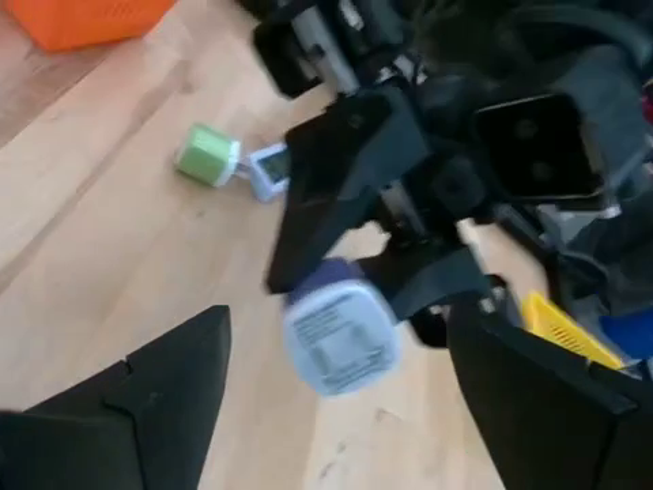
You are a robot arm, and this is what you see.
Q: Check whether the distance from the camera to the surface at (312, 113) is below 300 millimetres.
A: no
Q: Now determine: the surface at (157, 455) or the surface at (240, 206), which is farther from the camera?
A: the surface at (240, 206)
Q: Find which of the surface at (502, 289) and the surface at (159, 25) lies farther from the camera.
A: the surface at (159, 25)
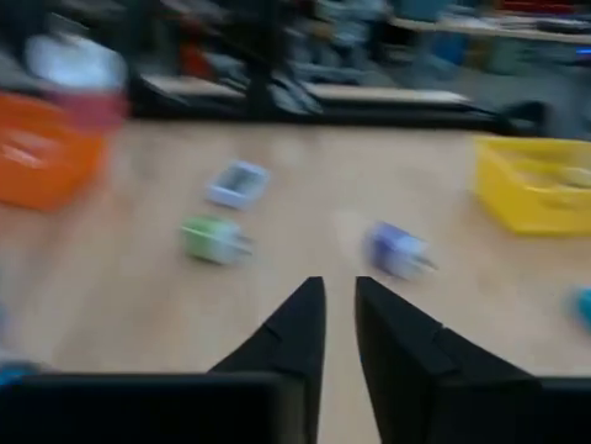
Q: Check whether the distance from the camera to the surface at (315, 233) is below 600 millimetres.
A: yes
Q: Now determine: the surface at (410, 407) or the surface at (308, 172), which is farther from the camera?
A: the surface at (308, 172)
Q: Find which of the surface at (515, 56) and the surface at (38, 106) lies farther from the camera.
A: the surface at (515, 56)
